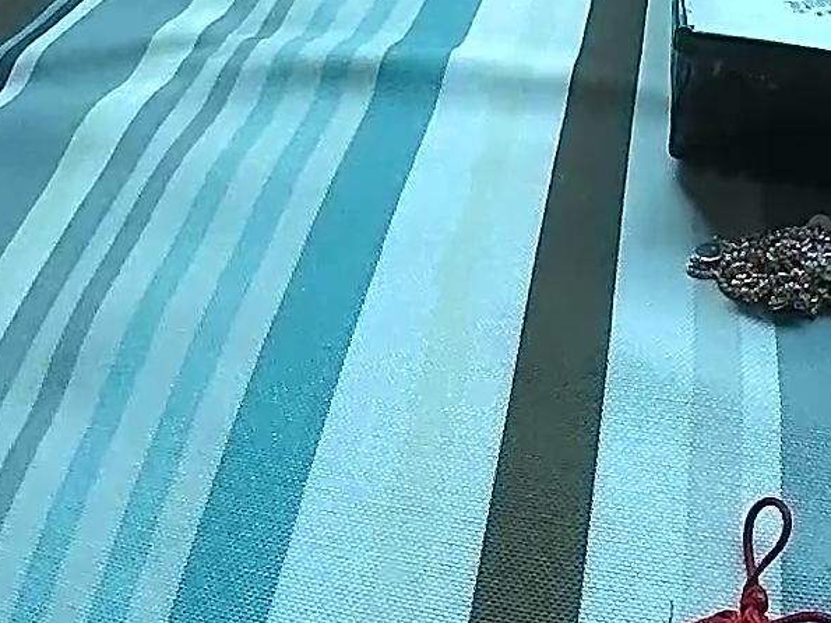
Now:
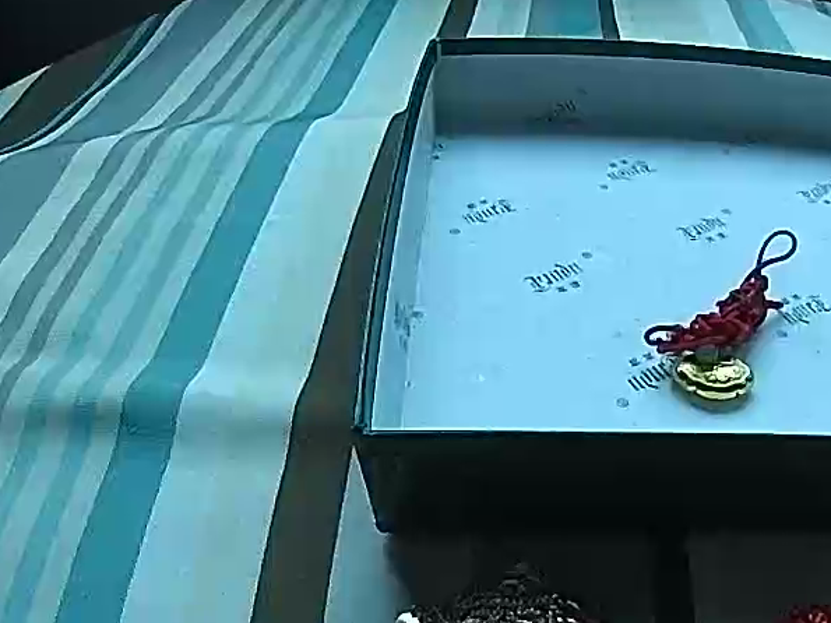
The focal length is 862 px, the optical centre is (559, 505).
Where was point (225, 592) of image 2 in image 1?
[509, 211]
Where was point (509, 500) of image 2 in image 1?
[814, 145]
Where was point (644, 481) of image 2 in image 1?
out of view
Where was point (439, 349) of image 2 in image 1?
hidden
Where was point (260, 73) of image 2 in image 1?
out of view
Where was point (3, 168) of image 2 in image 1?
out of view
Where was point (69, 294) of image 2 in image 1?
out of view
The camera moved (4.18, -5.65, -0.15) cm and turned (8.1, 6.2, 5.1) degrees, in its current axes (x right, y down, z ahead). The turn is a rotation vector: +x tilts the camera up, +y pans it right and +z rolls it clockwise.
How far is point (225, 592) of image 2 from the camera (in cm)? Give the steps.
In image 1: (509, 211)
Lens distortion: too large to triangulate
Depth by eye ≈ 18.8 cm
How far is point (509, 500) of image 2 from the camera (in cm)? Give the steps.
In image 1: (814, 145)
Lens distortion: too large to triangulate
Depth by eye ≈ 18.8 cm
